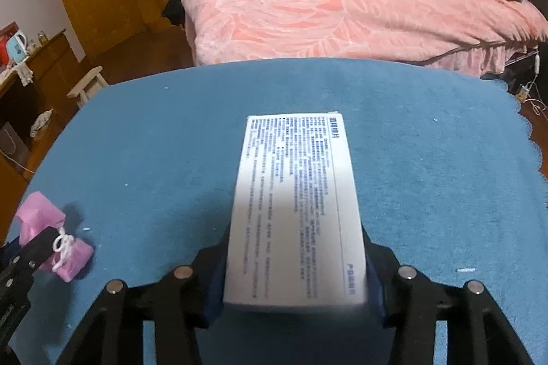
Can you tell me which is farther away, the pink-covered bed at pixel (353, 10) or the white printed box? The pink-covered bed.
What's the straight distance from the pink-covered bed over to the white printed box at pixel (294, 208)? Roughly 42.4 cm.
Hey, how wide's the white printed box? Roughly 5.4 cm.
